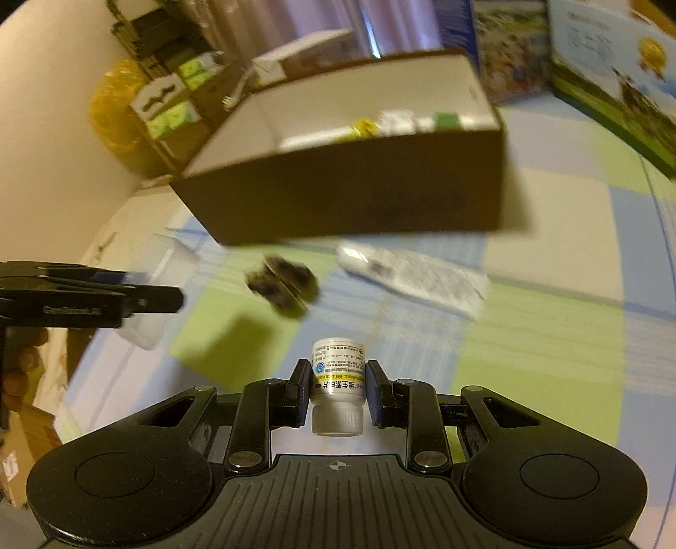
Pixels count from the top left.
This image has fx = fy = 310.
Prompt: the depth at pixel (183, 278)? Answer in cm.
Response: Somewhere near 21.5 cm.

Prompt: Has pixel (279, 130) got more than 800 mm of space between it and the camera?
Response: No.

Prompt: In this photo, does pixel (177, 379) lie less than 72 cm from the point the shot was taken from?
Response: Yes.

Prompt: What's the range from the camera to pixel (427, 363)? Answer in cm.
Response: That's 23.5 cm.

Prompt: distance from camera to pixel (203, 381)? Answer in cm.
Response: 28.6 cm, roughly.

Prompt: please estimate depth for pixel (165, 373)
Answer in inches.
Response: The depth is 12.0 in.

